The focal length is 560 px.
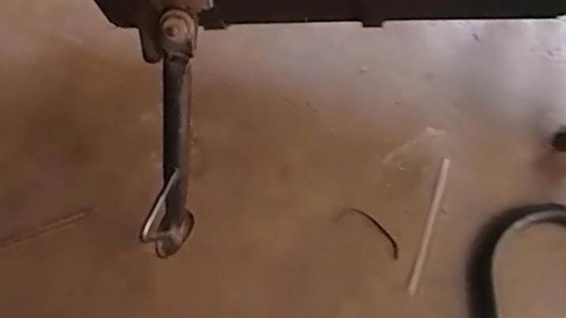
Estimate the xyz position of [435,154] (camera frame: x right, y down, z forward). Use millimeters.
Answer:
(166, -5, 605)

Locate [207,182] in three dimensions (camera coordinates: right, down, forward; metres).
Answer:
(-0.080, 0.025, 0.592)

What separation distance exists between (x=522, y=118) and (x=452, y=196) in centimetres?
12.7

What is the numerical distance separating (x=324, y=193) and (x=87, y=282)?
26.4 cm

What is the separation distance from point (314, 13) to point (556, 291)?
14.25 inches

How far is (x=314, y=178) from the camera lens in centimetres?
60.6

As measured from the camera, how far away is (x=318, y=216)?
0.59 metres

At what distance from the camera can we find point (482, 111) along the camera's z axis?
2.063ft

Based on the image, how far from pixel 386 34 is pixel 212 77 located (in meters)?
0.21

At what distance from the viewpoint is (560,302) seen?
548mm

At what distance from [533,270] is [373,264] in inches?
6.28

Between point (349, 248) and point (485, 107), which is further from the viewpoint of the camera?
point (485, 107)

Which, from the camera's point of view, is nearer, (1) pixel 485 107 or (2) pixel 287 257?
(2) pixel 287 257

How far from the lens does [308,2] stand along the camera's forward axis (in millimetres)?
459

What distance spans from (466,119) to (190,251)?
0.34 m

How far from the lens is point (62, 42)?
0.67 meters

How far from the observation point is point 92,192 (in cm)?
60.7

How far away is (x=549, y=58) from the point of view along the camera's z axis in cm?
65.3

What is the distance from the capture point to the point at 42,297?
56.9cm

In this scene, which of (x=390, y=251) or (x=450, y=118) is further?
(x=450, y=118)

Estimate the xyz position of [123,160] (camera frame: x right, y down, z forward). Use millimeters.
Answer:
(-176, 2, 615)
